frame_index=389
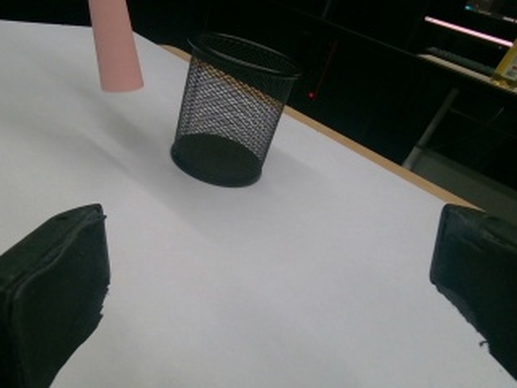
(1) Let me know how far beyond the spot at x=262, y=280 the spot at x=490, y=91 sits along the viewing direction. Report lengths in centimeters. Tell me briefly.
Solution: Approximately 76.1 centimeters.
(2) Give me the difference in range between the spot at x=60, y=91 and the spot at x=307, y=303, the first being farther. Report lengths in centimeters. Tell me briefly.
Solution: Roughly 12.7 centimeters farther from the camera.
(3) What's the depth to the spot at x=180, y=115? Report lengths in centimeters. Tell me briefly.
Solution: Roughly 28.0 centimeters from the viewpoint.
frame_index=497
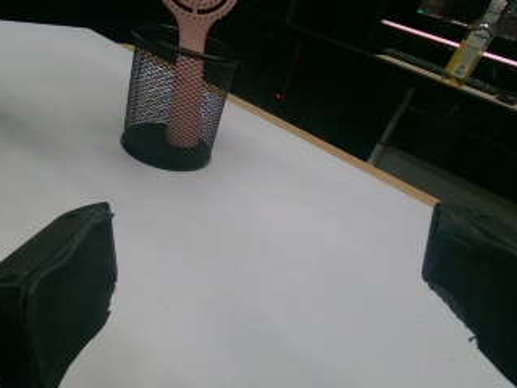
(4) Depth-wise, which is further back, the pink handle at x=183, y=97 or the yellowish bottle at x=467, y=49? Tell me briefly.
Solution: That would be the yellowish bottle.
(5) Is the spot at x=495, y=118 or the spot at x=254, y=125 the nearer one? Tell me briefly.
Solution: Should be the spot at x=254, y=125.
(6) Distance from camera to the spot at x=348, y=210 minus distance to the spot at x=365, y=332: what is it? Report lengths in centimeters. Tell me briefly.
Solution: The spot at x=348, y=210 is 12.9 centimeters farther back.
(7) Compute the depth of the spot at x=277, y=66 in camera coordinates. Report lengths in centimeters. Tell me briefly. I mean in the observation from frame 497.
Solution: It's 187.1 centimeters away.
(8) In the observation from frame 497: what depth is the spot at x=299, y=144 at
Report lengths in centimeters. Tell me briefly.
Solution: That's 45.3 centimeters.
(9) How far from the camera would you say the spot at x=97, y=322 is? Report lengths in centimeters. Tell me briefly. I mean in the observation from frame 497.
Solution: It's roughly 7.7 centimeters from the lens.
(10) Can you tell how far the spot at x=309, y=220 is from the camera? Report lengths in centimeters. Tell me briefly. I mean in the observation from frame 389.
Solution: Approximately 28.5 centimeters.
